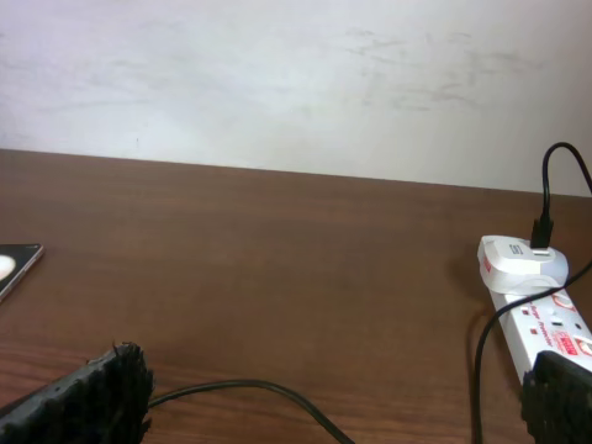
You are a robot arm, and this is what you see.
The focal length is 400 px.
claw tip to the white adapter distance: 28.2 cm
